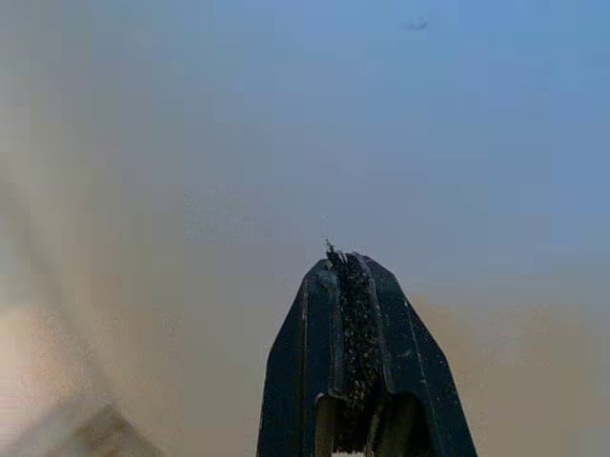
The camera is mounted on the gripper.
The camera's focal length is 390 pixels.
Guess how far pixel column 367, row 386 is from the lens. Give it in mm. Roughly is fine. 70 mm
Checking: how far is pixel column 324, row 335 from pixel column 367, row 386, in mm? Roughly is fine. 12 mm
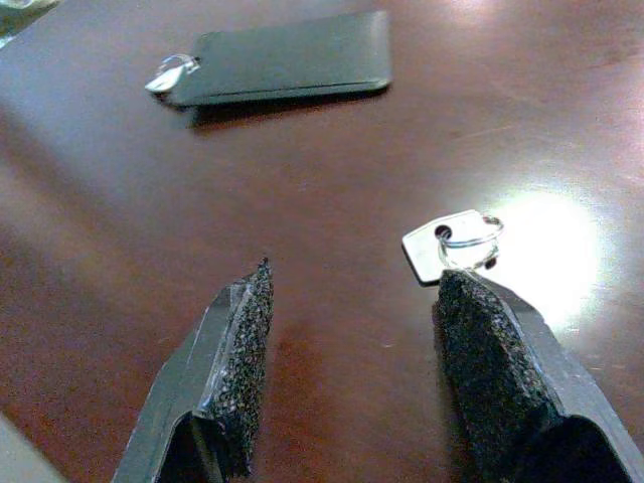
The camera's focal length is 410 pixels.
Guess how far pixel column 576, row 47 is from the lens. Give it in mm. Roughly is fine. 182 mm
Checking: how far is pixel column 347, row 282 from pixel column 598, row 152, in mm? Roughly is fine. 98 mm
